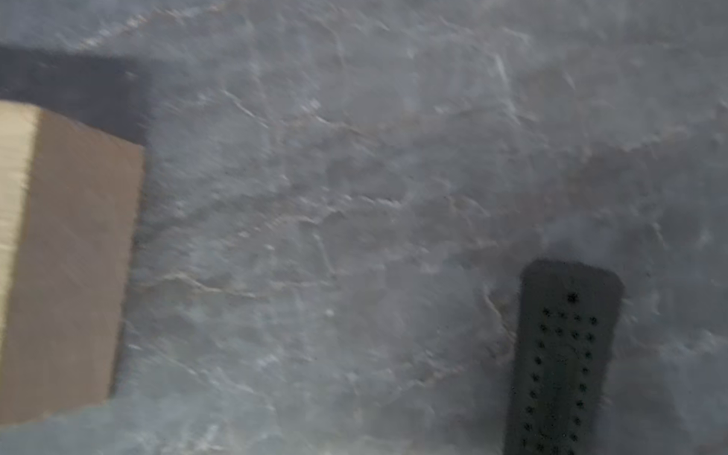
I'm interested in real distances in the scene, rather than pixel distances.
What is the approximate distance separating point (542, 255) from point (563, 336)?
25mm

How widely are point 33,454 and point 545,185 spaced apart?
0.616 feet

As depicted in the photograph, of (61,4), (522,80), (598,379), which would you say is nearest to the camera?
(598,379)

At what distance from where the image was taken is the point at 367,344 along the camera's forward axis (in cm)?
15.6

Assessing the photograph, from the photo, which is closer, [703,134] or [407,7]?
[703,134]

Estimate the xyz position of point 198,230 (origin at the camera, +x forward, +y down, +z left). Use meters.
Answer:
(0.177, 0.002, 0.052)

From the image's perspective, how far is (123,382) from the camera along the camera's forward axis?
0.178 metres

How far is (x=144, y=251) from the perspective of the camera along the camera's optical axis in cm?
18.2

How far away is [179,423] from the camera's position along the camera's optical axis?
0.171 meters

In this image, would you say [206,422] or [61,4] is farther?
[61,4]

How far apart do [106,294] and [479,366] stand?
0.118 m

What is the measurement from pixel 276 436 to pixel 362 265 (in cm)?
5.8

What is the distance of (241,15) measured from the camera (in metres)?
0.183

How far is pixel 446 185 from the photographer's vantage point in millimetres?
155

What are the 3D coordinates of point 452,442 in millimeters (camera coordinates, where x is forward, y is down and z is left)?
(145, 61, -28)

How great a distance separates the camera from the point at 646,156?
138mm

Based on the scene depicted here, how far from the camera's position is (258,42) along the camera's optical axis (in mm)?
180

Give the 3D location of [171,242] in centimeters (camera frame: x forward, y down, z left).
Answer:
(18.0, 0.6, 6.1)

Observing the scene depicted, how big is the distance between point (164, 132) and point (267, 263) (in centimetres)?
5.6

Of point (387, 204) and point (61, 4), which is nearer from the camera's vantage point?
point (387, 204)

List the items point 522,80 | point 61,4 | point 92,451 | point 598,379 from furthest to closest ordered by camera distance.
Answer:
point 61,4
point 92,451
point 522,80
point 598,379

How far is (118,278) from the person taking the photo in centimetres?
17.6

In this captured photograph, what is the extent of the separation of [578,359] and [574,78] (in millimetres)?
79
